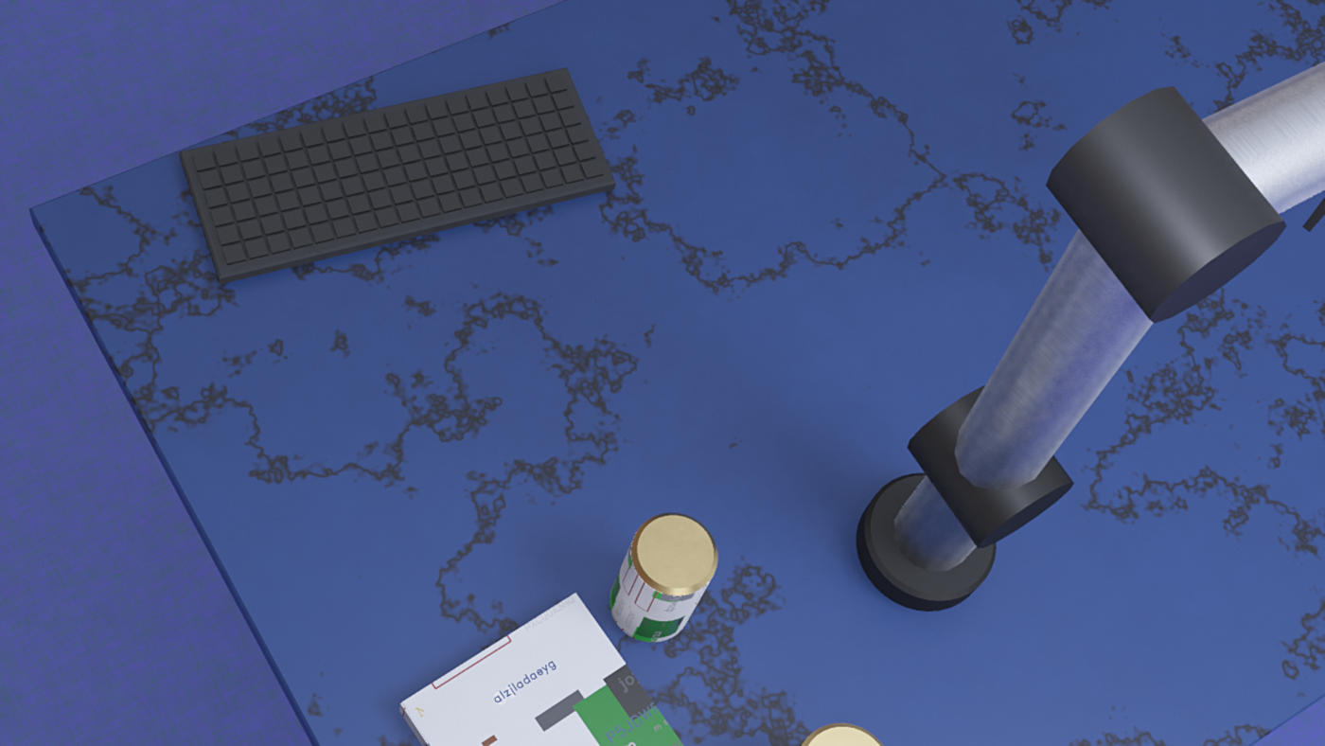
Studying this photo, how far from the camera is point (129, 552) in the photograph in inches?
82.62

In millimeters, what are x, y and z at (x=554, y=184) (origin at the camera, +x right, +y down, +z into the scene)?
(-96, -167, 1576)

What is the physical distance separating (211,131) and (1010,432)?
4.873ft

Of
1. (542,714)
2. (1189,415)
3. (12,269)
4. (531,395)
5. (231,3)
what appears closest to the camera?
(542,714)

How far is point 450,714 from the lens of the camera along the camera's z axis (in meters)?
1.345

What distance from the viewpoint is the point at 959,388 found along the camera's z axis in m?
1.573

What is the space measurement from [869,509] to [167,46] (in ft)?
4.547

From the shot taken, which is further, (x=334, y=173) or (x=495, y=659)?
(x=334, y=173)

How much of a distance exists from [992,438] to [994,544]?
26.8cm

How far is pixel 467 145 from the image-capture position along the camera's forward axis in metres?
1.578

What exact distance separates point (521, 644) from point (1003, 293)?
565 mm

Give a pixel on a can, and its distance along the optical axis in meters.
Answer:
(662,577), 1.316 meters

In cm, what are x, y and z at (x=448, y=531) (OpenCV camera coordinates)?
(-17.3, 12.8, 143.3)

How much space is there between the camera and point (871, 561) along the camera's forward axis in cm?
145.5

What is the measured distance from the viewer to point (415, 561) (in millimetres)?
1417

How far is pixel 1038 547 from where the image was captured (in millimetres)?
1516

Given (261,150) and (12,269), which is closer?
(261,150)

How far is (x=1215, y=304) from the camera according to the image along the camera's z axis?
5.446 feet
